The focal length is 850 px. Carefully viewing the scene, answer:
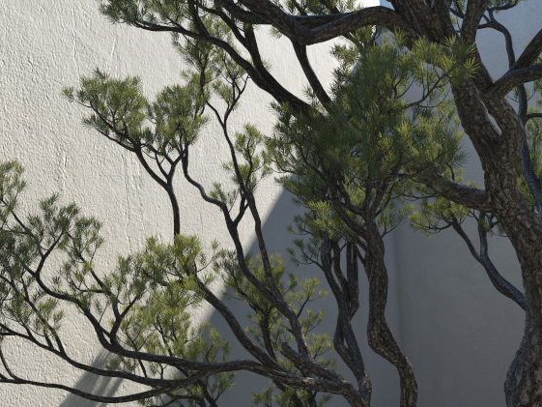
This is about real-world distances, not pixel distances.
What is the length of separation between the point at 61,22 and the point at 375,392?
3237 millimetres

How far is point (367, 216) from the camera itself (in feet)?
7.31

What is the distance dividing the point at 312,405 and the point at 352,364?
1.25 feet

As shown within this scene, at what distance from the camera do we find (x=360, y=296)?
5441 millimetres

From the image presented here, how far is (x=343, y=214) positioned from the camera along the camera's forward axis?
2319 mm

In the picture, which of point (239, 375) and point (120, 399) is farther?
point (239, 375)

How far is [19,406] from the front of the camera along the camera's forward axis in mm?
3044

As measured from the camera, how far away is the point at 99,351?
3403 millimetres

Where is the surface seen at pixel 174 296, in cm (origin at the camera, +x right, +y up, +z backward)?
(-26, -25, -234)

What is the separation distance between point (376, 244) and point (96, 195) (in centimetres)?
156

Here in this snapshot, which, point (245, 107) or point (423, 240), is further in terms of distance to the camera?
point (423, 240)

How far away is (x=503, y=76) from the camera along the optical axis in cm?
205

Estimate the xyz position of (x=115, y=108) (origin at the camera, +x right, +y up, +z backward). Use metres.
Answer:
(-0.45, 0.27, -2.49)

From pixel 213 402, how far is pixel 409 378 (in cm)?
97

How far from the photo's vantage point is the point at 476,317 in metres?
5.66

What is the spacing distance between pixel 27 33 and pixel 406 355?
367 cm

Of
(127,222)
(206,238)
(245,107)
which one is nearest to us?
(127,222)

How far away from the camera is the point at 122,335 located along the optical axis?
3.52m

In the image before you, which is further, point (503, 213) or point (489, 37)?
point (489, 37)

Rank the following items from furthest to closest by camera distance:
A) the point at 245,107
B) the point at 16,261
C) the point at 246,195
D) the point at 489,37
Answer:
the point at 489,37 → the point at 245,107 → the point at 246,195 → the point at 16,261

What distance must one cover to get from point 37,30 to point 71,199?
2.13ft

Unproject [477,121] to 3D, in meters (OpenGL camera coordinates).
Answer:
(0.62, 0.25, -2.56)

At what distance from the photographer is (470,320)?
5674 millimetres
